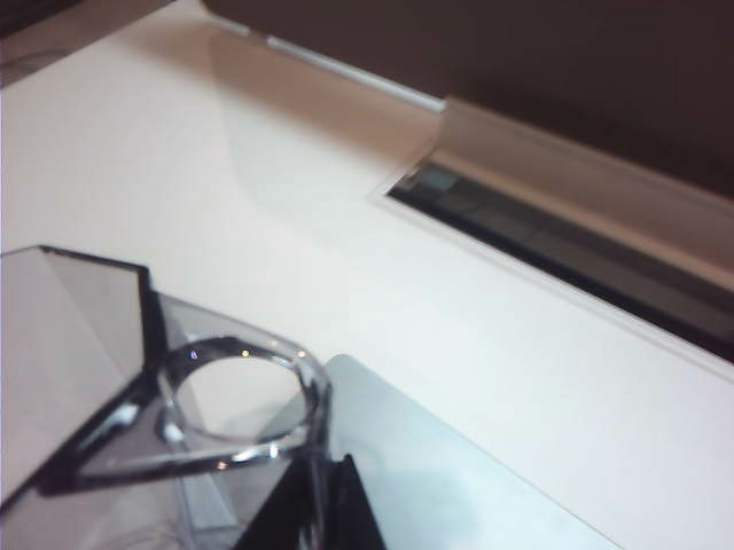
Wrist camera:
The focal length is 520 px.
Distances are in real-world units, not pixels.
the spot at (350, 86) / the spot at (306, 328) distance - 0.342 metres
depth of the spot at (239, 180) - 0.531 metres
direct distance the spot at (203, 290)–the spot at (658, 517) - 0.368 metres
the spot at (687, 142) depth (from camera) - 0.414 metres
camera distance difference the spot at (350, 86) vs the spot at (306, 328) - 0.211 metres
